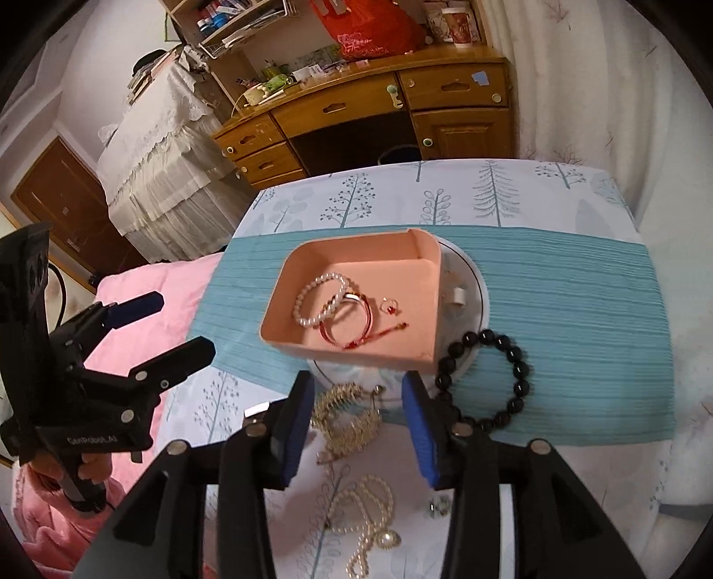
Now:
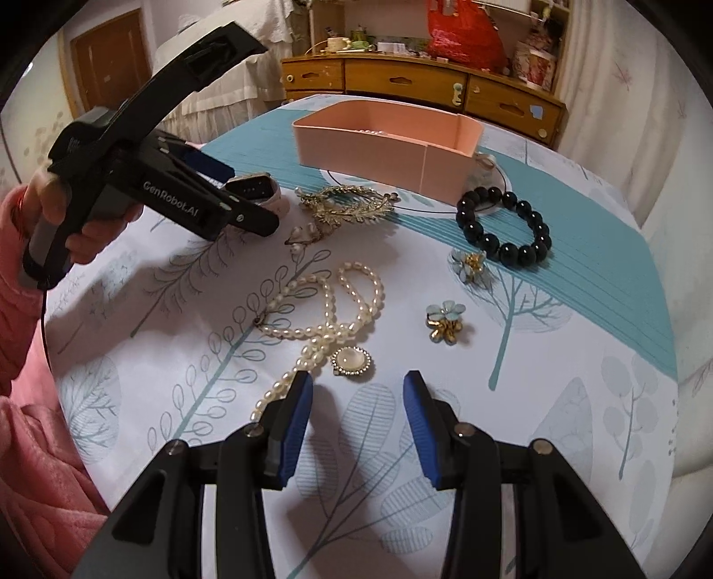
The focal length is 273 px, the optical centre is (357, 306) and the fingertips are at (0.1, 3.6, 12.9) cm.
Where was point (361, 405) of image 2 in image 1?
[397, 565]
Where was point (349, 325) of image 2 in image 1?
[378, 523]
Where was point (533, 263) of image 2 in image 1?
[509, 424]
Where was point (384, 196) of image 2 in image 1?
[371, 396]
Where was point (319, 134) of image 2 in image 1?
[290, 347]
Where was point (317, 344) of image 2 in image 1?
[365, 536]
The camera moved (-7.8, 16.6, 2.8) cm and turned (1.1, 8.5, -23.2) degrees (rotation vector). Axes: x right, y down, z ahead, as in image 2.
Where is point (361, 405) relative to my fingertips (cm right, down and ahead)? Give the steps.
Match in image 1: (397, 565)
Lens distortion: too large to triangulate
Estimated depth ≈ 12.4 cm
Right of the camera ≈ 0.2 cm
Down from the camera ≈ 4.7 cm
From the fingertips = (right, down, depth) - fingertips = (0.2, 4.7, 12.4) - (0.1, 3.6, 12.9) = (0.1, 1.1, -0.5) cm
Would the fingertips close on that exact spot? yes
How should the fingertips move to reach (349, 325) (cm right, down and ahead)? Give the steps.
Match in image 1: (378, 523)
Lens distortion: too large to triangulate
Estimated depth ≈ 14.2 cm
Right of the camera = (x - centre x) × depth / focal length = (349 - 357) × 14.2 / 273 = -0.4 cm
Down from the camera = (y - centre y) × depth / focal length = (325 - 306) × 14.2 / 273 = 1.0 cm
From the fingertips = (right, down, depth) - fingertips = (-0.4, 1.0, 14.2) - (0.1, 3.6, 12.9) = (-0.5, -2.6, 1.3) cm
Would the fingertips close on that exact spot? no
